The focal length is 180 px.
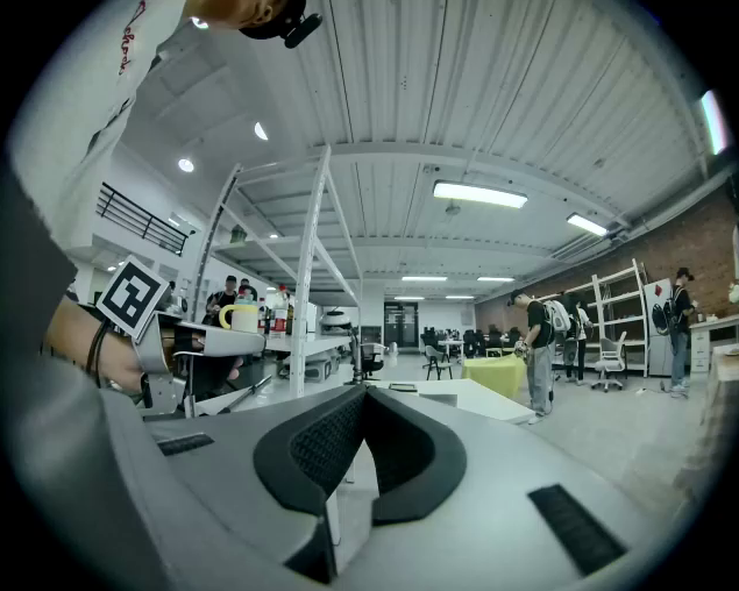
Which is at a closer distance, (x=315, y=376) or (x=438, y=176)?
(x=315, y=376)

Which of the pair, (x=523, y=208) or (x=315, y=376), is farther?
(x=523, y=208)

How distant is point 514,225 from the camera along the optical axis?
8.121ft

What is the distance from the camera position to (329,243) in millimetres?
1493

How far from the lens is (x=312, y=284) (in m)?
1.359

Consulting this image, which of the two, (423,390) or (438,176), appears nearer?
(423,390)

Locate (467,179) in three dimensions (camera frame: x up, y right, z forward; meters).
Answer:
(1.416, 1.194, 1.754)

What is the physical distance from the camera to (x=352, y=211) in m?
2.544

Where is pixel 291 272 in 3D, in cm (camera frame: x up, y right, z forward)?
(8.3, -28.4, 60.6)

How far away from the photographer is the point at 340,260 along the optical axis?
73.02 inches

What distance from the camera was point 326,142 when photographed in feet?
4.636

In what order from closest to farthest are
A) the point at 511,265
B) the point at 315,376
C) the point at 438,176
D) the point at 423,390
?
the point at 423,390 < the point at 315,376 < the point at 438,176 < the point at 511,265

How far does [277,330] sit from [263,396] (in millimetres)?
540

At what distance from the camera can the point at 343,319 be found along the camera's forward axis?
1616 millimetres

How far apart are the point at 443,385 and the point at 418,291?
14.826 ft

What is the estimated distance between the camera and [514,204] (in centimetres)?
158.1

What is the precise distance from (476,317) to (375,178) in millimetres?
5320

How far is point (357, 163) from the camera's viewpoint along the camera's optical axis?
1.707 metres

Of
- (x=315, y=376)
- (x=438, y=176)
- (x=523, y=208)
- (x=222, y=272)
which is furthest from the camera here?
(x=222, y=272)

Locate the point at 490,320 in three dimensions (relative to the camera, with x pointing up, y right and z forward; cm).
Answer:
(-77.4, 372.6, 476.5)

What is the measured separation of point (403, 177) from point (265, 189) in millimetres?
1656

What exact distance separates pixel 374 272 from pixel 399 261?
961 millimetres

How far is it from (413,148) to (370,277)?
3.760 metres
